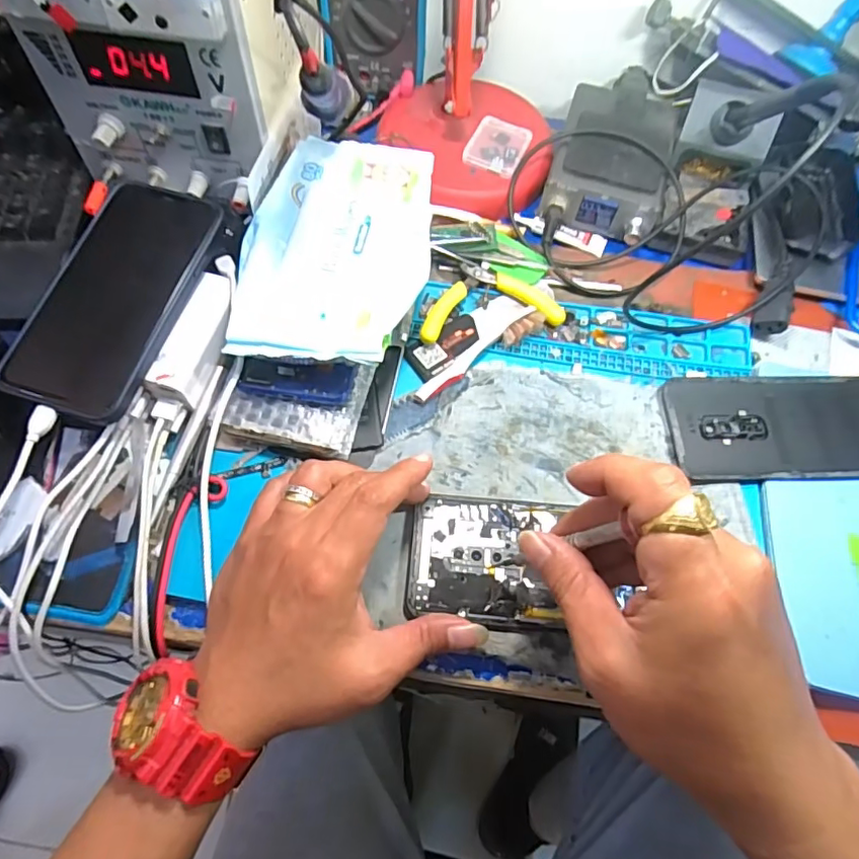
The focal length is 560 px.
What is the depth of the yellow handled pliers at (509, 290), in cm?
39.8
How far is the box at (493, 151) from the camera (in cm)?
44.8
